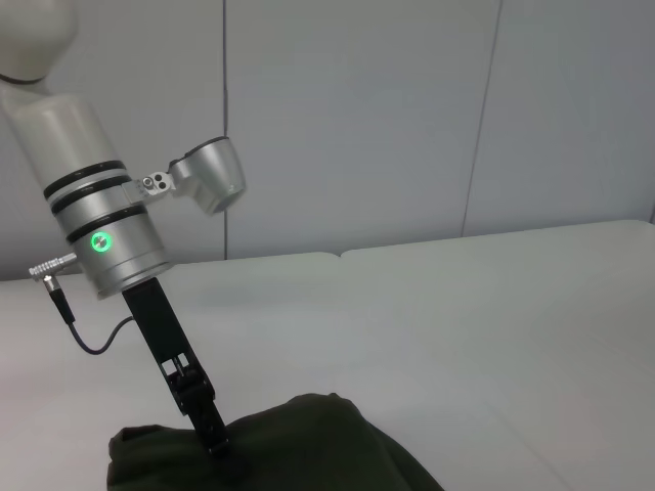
distance camera pixel (580, 384)
Answer in a sentence.
It's roughly 61.4 centimetres from the lens.
how about pixel (496, 452), is it farther than 20 centimetres from the camera
Yes
Report the depth value at pixel (191, 52). Answer in a sentence.
It's about 72.7 centimetres away.
Is pixel (231, 392) more remote from the camera than pixel (622, 203)?
No
Along the viewing direction, how far away is pixel (274, 36)? Answer in a sentence.
The depth is 75.2 centimetres.
Find the distance between pixel (622, 203) and pixel (231, 392). Answer in a sentence.
They're about 79.9 centimetres apart.
need distance pixel (191, 52) to pixel (580, 384)
Tell me briefly.
~55.6 centimetres
Calculate the distance from pixel (496, 452) to pixel (543, 271). Tell me briefly.
Best guess: 40.8 centimetres.
